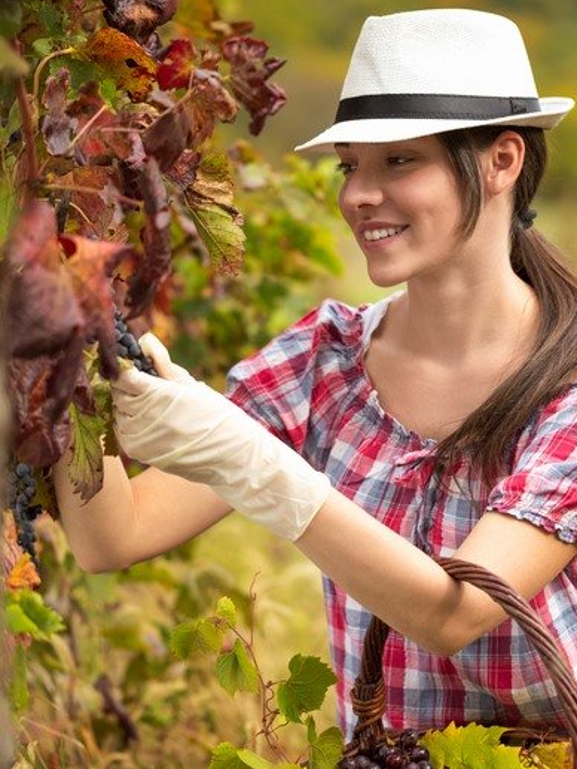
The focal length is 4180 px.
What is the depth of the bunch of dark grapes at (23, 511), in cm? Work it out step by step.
Edge pixels: (18, 463), (33, 559)
Actual size ~ 8.8 cm
Size in the image = sqrt((33 - 18)**2 + (559 - 463)**2) = 97 px
Distance from the camera = focal length * actual size / size in the image = 4180 * 8.8 / 97 = 379.2 cm
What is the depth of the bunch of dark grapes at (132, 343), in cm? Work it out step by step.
Edge pixels: (116, 312), (154, 374)
Actual size ~ 6.4 cm
Size in the image = sqrt((154 - 116)**2 + (374 - 312)**2) = 73 px
Distance from the camera = focal length * actual size / size in the image = 4180 * 6.4 / 73 = 366.5 cm
